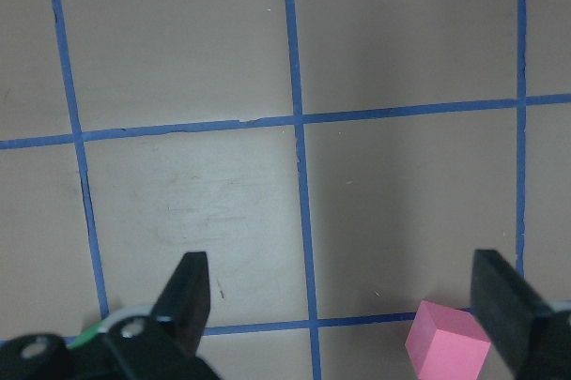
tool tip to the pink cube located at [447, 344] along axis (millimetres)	252
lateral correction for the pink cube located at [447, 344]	right
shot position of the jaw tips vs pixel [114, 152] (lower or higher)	lower
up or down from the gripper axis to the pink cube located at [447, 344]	down
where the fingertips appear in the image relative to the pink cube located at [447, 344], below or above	above
